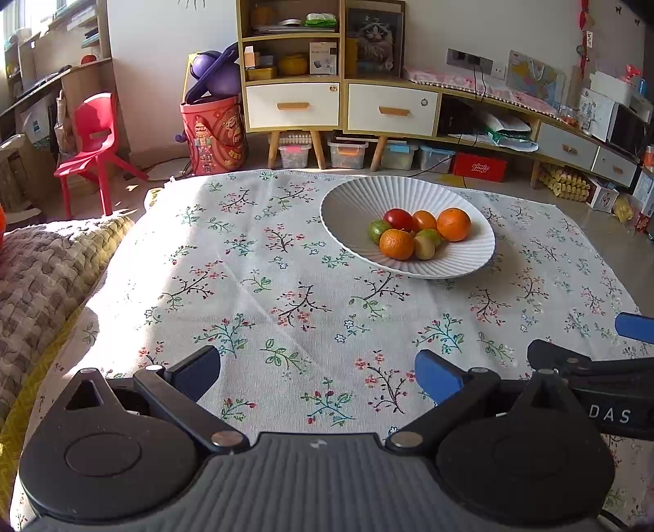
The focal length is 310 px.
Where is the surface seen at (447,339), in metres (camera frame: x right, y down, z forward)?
(0.120, 0.055, 0.262)

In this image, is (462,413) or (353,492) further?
(462,413)

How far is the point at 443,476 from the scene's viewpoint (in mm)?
46

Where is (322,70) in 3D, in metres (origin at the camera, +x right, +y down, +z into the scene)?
(0.017, -0.866, 1.047)

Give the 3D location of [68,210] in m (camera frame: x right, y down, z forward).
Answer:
(-1.176, -0.326, 1.050)

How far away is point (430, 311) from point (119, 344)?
30.8cm

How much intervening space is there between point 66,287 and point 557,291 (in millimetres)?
625

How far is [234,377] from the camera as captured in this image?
0.236 metres

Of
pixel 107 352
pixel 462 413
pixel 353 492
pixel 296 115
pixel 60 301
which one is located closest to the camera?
pixel 353 492

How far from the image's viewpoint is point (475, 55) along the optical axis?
101.6 cm

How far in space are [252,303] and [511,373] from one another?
10.16 inches

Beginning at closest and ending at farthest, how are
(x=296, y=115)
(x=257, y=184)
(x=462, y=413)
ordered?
(x=462, y=413)
(x=257, y=184)
(x=296, y=115)

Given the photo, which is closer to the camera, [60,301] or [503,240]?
[60,301]

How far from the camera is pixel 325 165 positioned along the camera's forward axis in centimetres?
126.2

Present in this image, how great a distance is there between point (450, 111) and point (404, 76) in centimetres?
25.7

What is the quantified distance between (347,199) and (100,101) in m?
1.318

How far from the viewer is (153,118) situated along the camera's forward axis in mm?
1260

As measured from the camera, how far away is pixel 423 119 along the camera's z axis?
3.464 feet

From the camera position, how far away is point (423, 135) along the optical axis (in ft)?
3.632

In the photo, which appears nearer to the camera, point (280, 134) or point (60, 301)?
point (60, 301)

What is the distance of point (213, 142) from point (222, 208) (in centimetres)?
90.4

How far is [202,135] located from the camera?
1.094m

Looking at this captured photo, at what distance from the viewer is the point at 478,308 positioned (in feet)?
0.942
